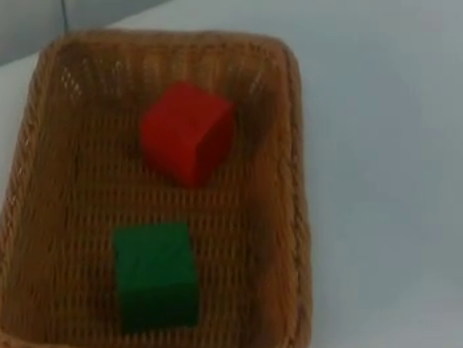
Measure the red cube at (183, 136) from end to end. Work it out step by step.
Physical size: about 6.5 cm
Edge pixels: (163, 172), (209, 93)
Size in the image = sqrt((209 - 163)^2 + (172 - 93)^2) = 91 px
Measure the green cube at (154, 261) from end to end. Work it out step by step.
Physical size: about 6.6 cm
Edge pixels: (150, 224), (161, 327)
Size in the image = sqrt((161 - 150)^2 + (327 - 224)^2) = 104 px
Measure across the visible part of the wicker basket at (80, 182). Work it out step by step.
Physical size: about 19.4 cm
Edge pixels: (5, 205), (307, 212)
Size in the image = sqrt((307 - 5)^2 + (212 - 205)^2) = 302 px
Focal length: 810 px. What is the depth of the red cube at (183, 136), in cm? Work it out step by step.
Distance = focal length * physical size / size in the image = 810 * 6.5 / 91 = 57.9 cm
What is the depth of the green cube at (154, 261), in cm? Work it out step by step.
Distance = focal length * physical size / size in the image = 810 * 6.6 / 104 = 51.4 cm
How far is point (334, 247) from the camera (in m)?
0.579
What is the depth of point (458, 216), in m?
0.591
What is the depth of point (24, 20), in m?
0.728
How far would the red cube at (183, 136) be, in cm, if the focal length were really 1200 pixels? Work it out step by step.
Distance = focal length * physical size / size in the image = 1200 * 6.5 / 91 = 85.7 cm
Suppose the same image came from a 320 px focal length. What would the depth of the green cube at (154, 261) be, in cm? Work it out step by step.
Distance = focal length * physical size / size in the image = 320 * 6.6 / 104 = 20.3 cm
